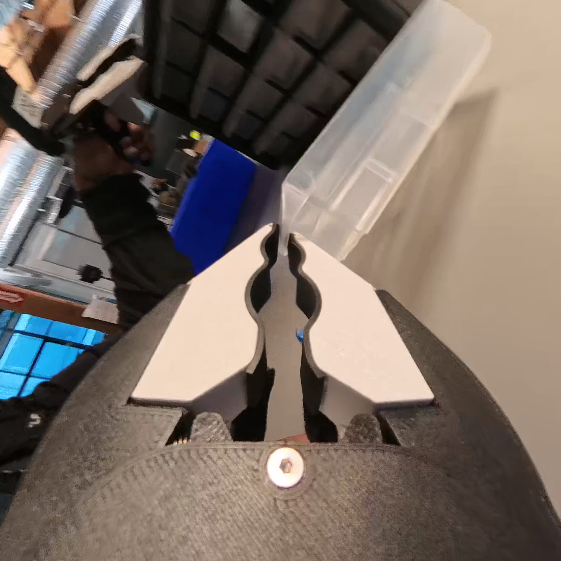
**I'm wondering how far the surface at (178, 382) is from the surface at (457, 387). Give it in m. Roughly is fine.**
The distance is about 0.06 metres.

**Tell me the distance between the camera and the surface at (388, 257). Give it in m. Roughly is fine.**
0.19 metres, roughly.

**Depth of the surface at (443, 81) from the viewer in m? Roughly is fine.**
Around 0.14 metres.

